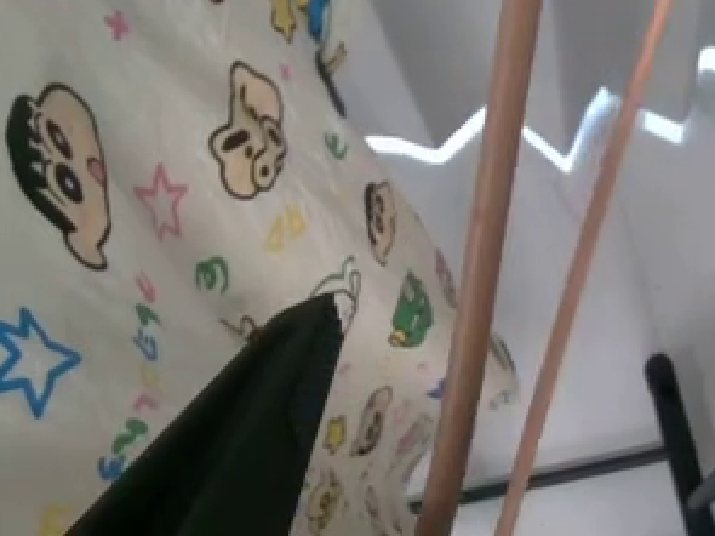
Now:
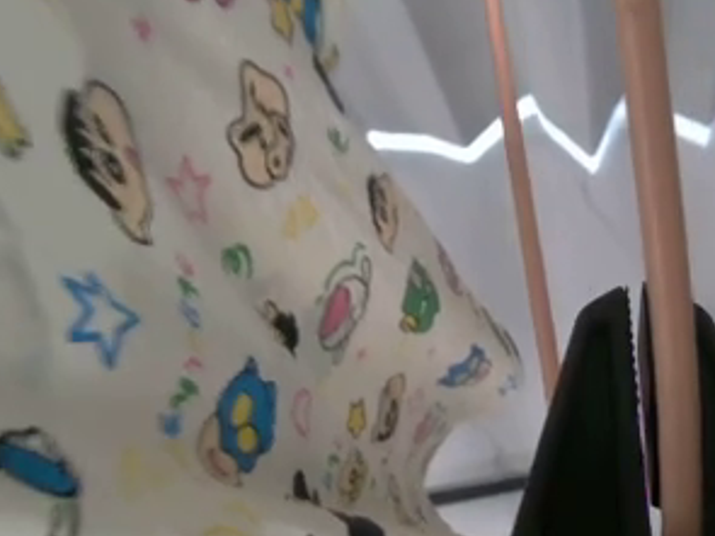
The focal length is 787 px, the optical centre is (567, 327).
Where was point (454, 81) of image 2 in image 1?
[423, 82]
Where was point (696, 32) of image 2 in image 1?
[668, 28]
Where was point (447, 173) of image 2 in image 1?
[417, 174]
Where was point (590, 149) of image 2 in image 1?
[563, 147]
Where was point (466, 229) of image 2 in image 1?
[438, 231]
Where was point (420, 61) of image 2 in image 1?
[388, 61]
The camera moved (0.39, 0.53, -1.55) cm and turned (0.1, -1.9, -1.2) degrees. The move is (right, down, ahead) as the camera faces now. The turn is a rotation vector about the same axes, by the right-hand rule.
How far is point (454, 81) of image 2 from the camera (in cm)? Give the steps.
In image 1: (423, 82)
Lens distortion: small
Without the rotation = (423, 82) rotated by (-0.1, 1.9, 1.2) degrees = (455, 82)
Shift in x = 455 - 454 = 1 px, too small to triangulate
Estimated depth ≈ 100.0 cm
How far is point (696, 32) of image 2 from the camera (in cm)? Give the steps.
In image 1: (668, 28)
Lens distortion: small
Without the rotation = (668, 28) rotated by (-0.1, 1.9, 1.2) degrees = (701, 31)
Shift in x = 701 - 696 = 5 px, too small to triangulate
Estimated depth ≈ 101.2 cm
